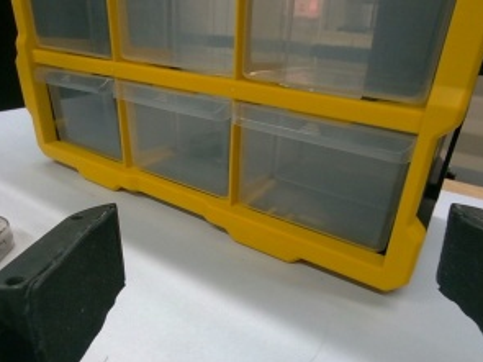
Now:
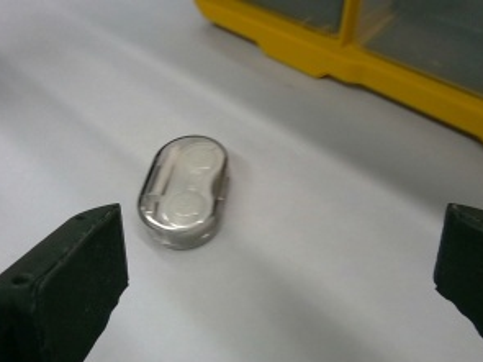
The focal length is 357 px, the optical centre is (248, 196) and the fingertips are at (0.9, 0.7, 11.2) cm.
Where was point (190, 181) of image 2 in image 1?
out of view
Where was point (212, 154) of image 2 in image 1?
out of view
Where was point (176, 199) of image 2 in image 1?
out of view
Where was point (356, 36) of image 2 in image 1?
[134, 161]
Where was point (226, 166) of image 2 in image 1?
[4, 232]
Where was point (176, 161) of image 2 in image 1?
out of view
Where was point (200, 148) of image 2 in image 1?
out of view
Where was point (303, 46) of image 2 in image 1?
[103, 169]
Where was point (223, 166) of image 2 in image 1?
[0, 231]
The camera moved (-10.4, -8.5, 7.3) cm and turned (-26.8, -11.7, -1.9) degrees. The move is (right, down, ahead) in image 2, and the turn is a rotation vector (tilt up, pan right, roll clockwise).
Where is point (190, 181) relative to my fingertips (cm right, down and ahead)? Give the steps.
In image 1: out of view, so can't triangulate
Depth by eye ≈ 18.1 cm
Right of the camera = (x - centre x) × depth / focal length = (190 - 248) × 18.1 / 357 = -2.9 cm
Down from the camera = (y - centre y) × depth / focal length = (181 - 196) × 18.1 / 357 = -0.8 cm
From the fingertips = (right, down, depth) - fingertips = (-2.9, -0.8, 18.1) - (0.9, 0.7, 11.2) = (-3.8, -1.5, 6.9) cm
Would the fingertips close on that exact spot? no
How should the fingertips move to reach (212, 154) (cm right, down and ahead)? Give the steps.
In image 1: out of view, so can't triangulate
Depth by eye ≈ 18.9 cm
Right of the camera = (x - centre x) × depth / focal length = (212 - 248) × 18.9 / 357 = -1.9 cm
Down from the camera = (y - centre y) × depth / focal length = (154 - 196) × 18.9 / 357 = -2.2 cm
From the fingertips = (right, down, depth) - fingertips = (-1.9, -2.2, 18.9) - (0.9, 0.7, 11.2) = (-2.8, -2.9, 7.7) cm
Would the fingertips close on that exact spot? no
